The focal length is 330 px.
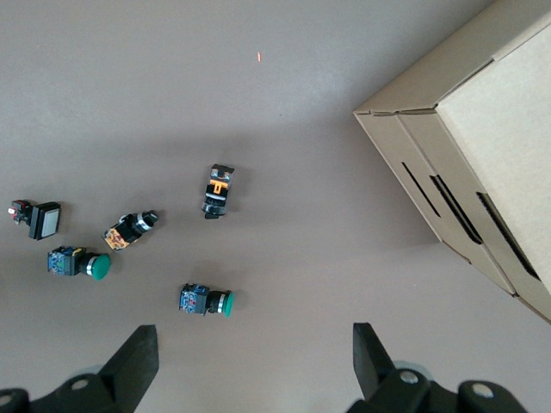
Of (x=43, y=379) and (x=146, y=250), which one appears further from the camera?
(x=43, y=379)

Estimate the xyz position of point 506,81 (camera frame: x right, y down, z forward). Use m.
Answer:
(0.148, -0.082, 0.212)

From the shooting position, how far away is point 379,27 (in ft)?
1.414

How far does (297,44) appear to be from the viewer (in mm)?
436

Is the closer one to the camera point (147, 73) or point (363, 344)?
point (363, 344)

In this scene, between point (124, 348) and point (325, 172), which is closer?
point (124, 348)

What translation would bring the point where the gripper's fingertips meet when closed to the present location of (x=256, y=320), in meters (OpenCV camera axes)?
(-0.023, 0.124, 0.380)

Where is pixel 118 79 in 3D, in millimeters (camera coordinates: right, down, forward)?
(-215, -173, 447)

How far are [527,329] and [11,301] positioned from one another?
84.8 cm

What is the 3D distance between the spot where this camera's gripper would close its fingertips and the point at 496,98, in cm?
20.8

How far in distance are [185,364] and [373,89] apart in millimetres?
528

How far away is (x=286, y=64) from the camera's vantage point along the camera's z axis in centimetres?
44.3

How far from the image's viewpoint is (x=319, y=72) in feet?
1.462

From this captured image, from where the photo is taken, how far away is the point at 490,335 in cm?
55.4

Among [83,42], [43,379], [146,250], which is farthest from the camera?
[43,379]

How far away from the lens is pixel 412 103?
0.859 ft

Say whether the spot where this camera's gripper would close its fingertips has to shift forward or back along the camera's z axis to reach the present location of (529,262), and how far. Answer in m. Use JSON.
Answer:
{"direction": "forward", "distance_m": 0.085}

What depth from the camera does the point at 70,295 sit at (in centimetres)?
53.0

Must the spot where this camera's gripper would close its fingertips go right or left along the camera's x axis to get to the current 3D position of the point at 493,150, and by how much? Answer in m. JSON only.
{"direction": "right", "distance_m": 0.157}

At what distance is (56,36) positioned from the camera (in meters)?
0.433

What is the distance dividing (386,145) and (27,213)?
503mm

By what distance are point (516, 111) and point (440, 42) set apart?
27.4 cm

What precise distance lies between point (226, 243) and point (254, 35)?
11.59 inches

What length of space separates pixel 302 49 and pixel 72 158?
357mm

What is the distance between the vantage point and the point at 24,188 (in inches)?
19.06

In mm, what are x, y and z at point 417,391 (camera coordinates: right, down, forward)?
(41, 54, 97)

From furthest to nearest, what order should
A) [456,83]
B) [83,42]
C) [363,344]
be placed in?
1. [83,42]
2. [456,83]
3. [363,344]
